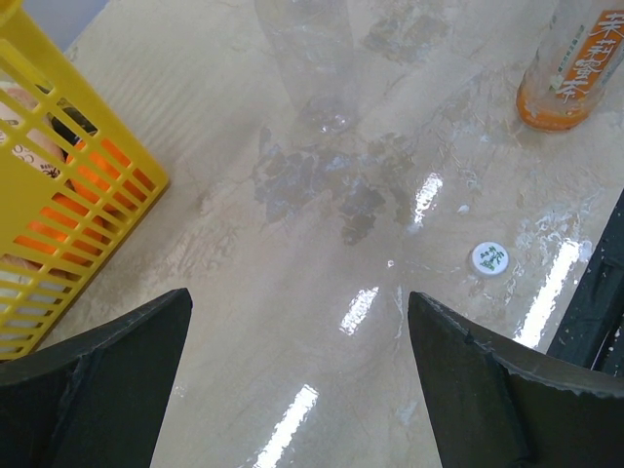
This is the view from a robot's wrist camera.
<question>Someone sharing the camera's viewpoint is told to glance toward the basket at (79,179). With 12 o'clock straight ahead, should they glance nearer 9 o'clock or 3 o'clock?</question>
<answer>9 o'clock</answer>
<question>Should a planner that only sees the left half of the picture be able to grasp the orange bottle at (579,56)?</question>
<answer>no</answer>
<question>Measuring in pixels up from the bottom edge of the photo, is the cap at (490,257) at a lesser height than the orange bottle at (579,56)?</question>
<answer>yes</answer>
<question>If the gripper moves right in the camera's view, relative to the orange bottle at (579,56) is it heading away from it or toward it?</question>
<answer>toward it</answer>
